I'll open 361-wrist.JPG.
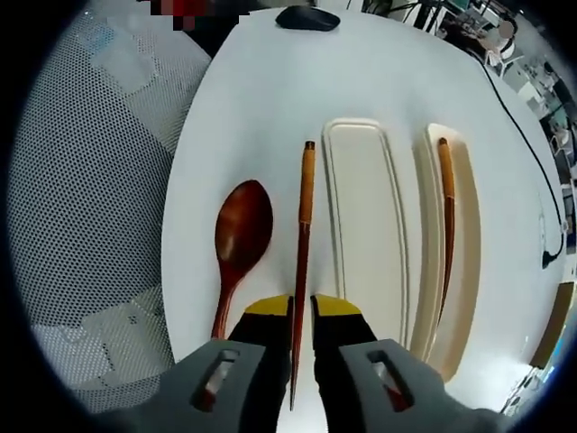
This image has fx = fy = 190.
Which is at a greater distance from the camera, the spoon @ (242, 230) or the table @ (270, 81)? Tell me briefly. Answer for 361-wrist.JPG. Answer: the table
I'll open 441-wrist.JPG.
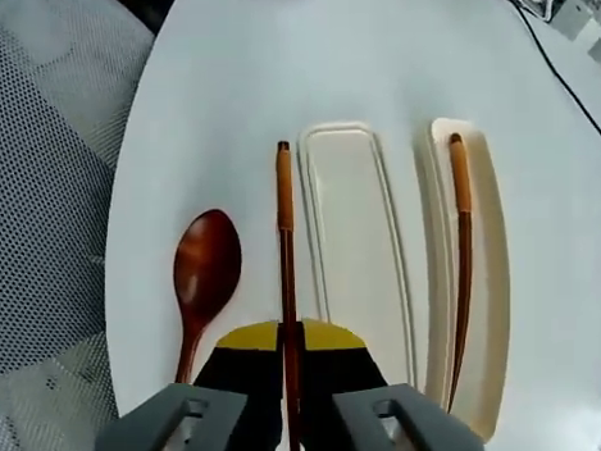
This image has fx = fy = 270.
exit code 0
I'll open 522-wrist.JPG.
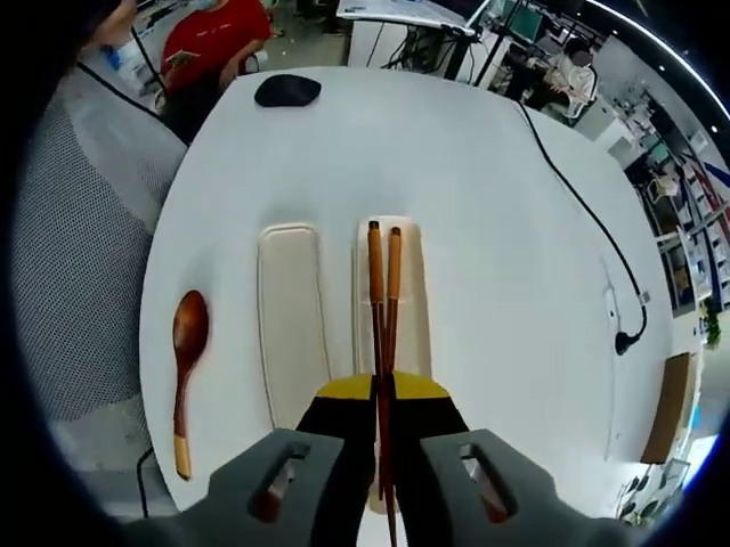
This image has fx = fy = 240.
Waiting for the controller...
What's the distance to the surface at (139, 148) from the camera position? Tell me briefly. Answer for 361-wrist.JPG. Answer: Roughly 5.0 inches.
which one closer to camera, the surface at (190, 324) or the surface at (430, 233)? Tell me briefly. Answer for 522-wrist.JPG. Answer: the surface at (190, 324)
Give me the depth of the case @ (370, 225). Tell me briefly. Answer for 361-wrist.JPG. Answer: Estimated at 5.1 inches.
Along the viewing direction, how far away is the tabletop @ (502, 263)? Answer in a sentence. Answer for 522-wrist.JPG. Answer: The tabletop @ (502, 263) sits about 8.7 inches away.
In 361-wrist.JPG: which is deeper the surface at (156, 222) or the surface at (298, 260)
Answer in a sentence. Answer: The surface at (156, 222) is the more distant one.
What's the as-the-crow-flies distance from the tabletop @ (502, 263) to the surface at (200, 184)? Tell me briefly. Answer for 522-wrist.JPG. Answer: approx 13.2 inches
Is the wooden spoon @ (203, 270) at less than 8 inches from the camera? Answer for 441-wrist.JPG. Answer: Yes
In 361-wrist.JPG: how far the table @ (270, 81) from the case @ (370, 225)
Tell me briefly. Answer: About 6.6 inches apart.
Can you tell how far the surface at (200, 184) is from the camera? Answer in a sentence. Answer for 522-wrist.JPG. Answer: The depth is 8.1 inches.
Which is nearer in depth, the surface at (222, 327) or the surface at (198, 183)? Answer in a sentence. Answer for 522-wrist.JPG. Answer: The surface at (222, 327) sits closer.
